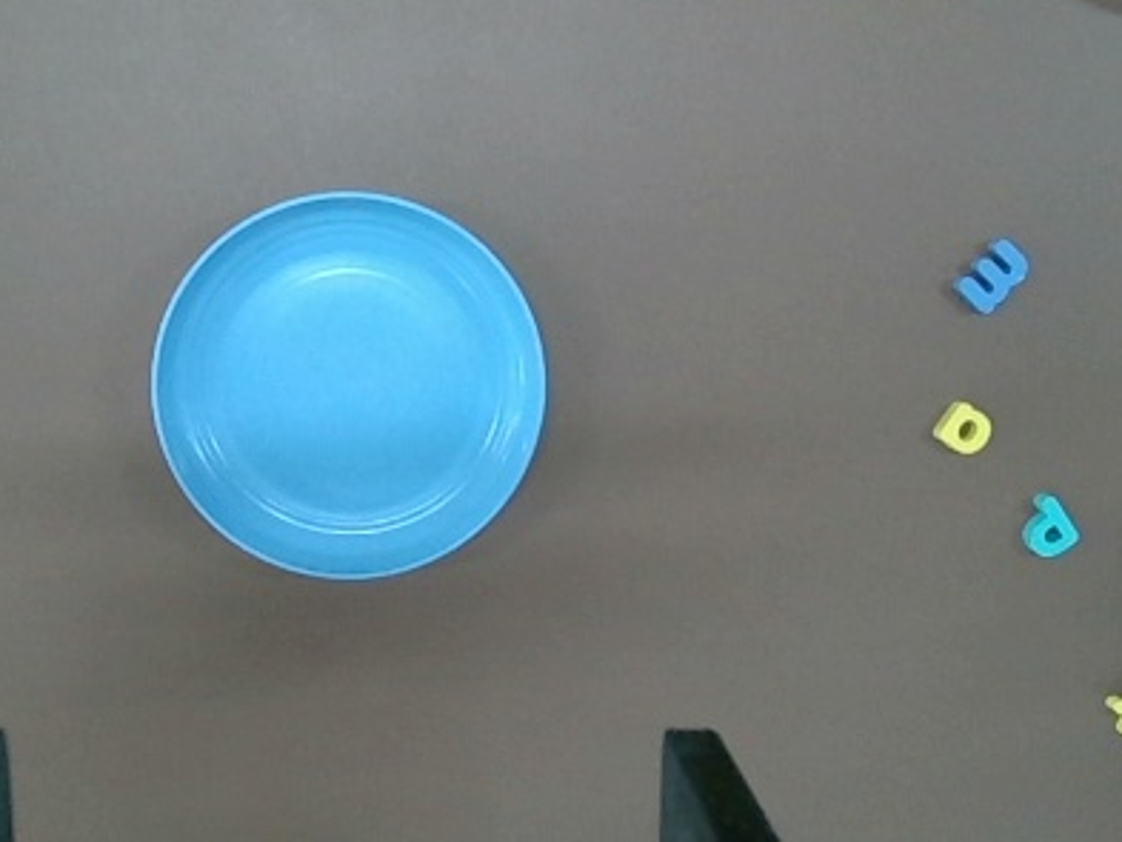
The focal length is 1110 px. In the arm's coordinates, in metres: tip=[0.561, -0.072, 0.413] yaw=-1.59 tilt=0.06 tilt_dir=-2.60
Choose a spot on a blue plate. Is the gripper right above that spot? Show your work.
Blue plate: pixel (346, 363)
Going straight down, the gripper lands at: (364, 345)
Gap right in the image ≈ -0.009 m
Gap up in the image ≈ -0.010 m
Image right, in the arm's axes = (cos(yaw), sin(yaw)) = (cos(-1.59), sin(-1.59)) = (-0.019, -1.000)
Image up, in the arm's axes = (-sin(yaw), cos(yaw)) = (1.000, -0.019)
Move = gap right · image right + gap up · image up = -0.009 · (-0.019, -1.000) + (-0.010) · (1.000, -0.019) = (-0.010, 0.009) m
Target = tip + move = (0.561, -0.072) + (-0.010, 0.009) = (0.551, -0.063) m
Length of the move = √((-0.010)² + 0.009²) = 0.013 m
Lined up (within 0.02 m)? 0.013 < 0.02, so yes
